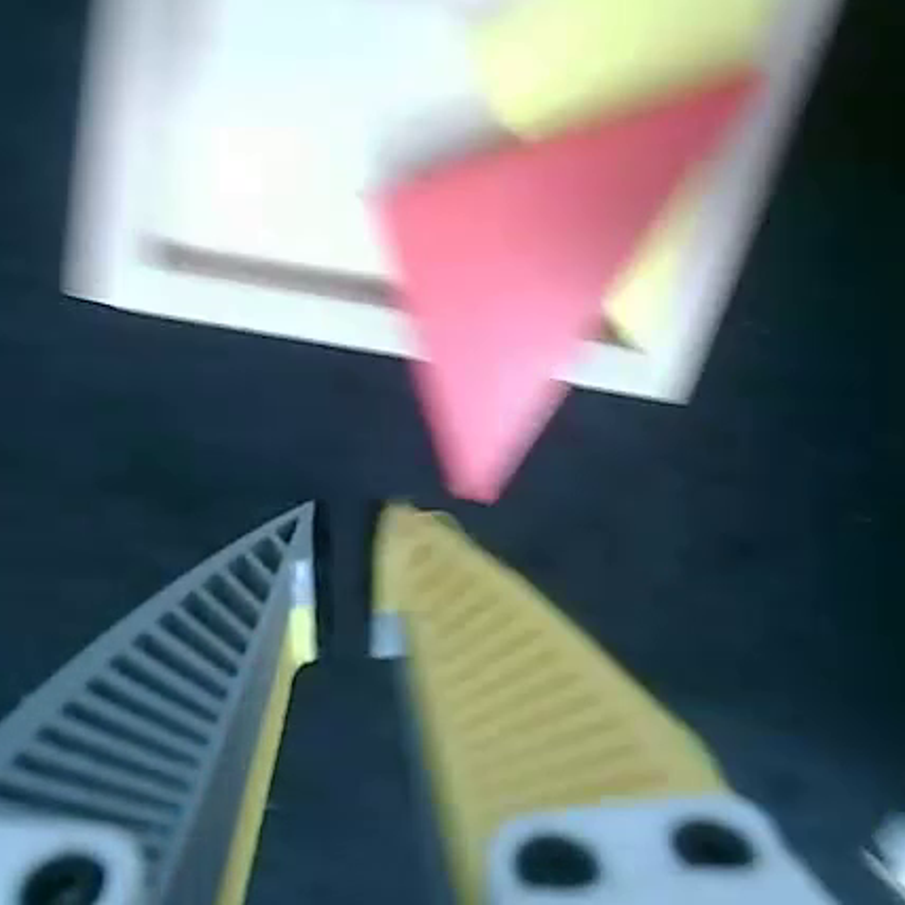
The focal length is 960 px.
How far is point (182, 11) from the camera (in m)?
0.173
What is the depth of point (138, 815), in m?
0.078
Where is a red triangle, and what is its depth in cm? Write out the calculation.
Pixel: (512, 239)
Opposite edges: (428, 174), (607, 286)
Size in pixels = sqrt((607 - 428)^2 + (286 - 174)^2) = 211 px
Physical size: about 4.1 cm
Distance = focal length * physical size / size in pixels = 960 * 4.1 / 211 = 18.7 cm
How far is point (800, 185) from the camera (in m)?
0.183
